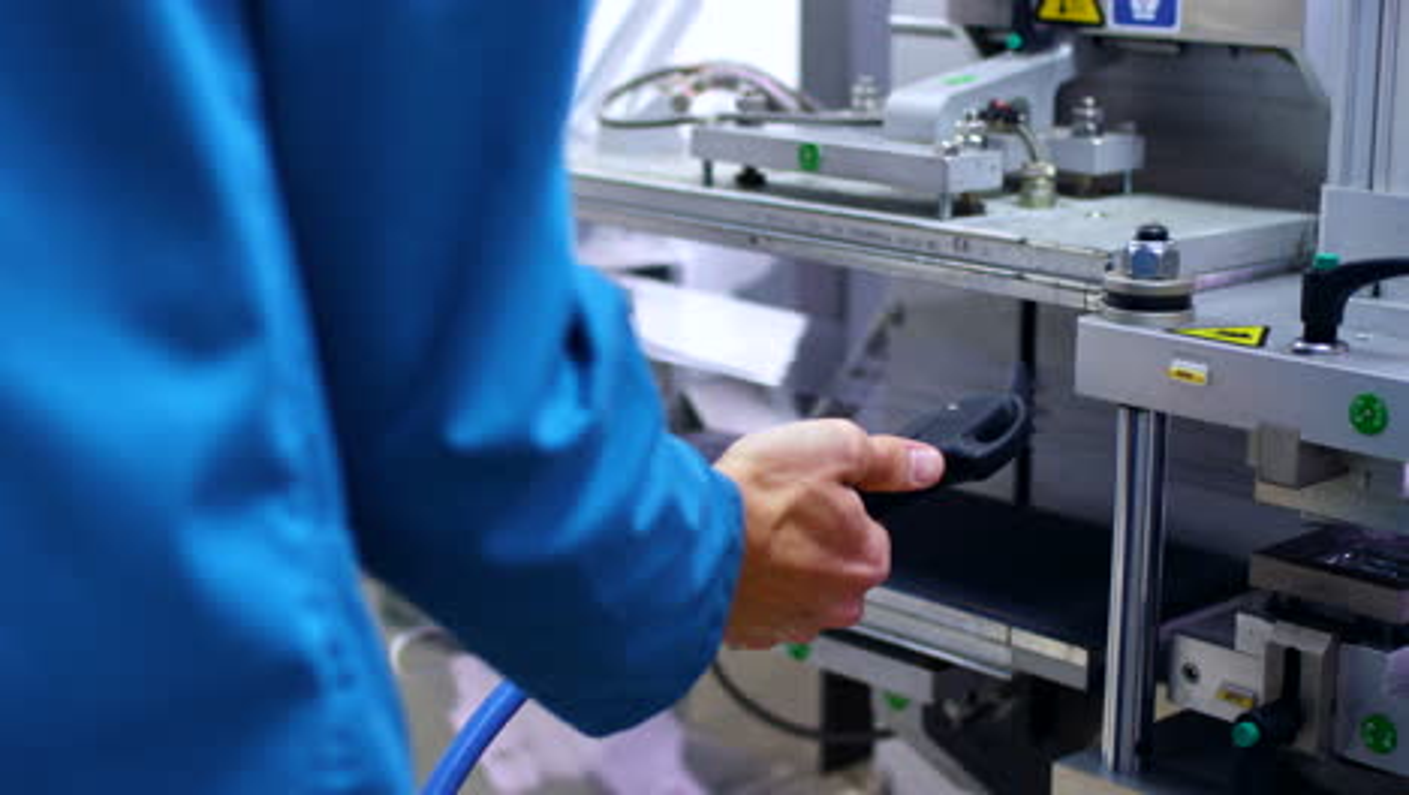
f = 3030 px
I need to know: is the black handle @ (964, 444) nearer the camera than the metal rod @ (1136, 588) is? yes
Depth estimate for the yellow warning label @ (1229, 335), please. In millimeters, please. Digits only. 1415
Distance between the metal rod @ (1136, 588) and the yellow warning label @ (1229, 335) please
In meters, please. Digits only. 0.150
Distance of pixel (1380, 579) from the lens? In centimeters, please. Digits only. 146.8
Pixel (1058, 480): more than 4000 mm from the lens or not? no
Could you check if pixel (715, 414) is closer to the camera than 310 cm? yes
